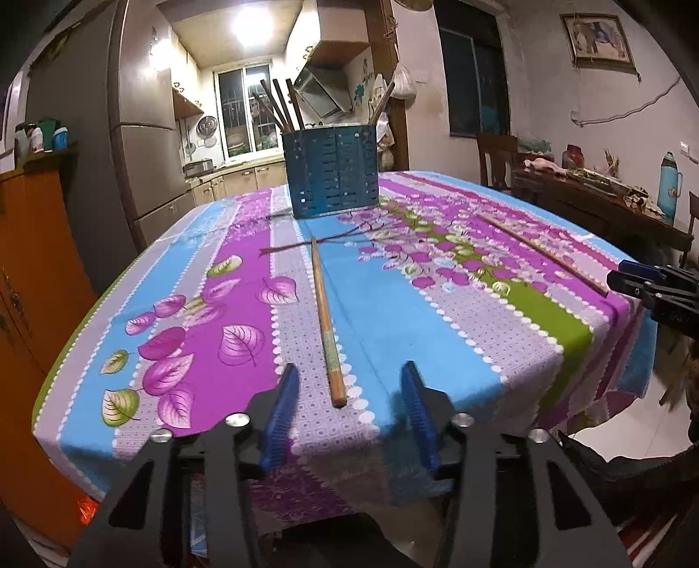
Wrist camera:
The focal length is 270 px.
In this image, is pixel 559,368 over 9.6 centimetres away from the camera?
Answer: yes
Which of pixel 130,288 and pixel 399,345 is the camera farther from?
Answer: pixel 130,288
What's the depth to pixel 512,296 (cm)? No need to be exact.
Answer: 19 centimetres
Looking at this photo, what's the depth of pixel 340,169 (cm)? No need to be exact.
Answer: 37 centimetres
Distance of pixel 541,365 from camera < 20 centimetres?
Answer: yes
